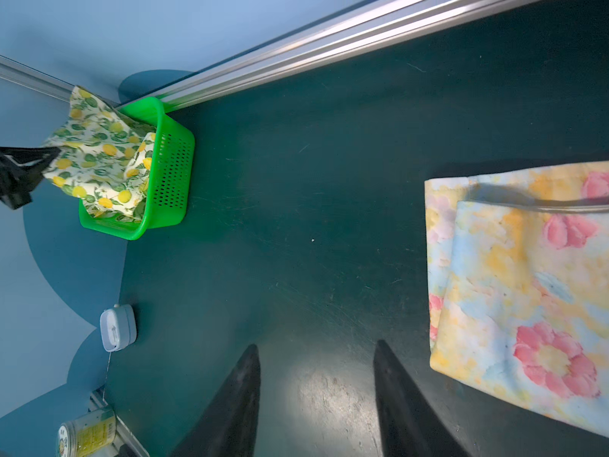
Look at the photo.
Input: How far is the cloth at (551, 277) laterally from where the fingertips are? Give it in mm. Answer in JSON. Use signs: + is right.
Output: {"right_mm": 199}
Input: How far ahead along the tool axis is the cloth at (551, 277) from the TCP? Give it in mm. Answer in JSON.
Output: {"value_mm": 108}
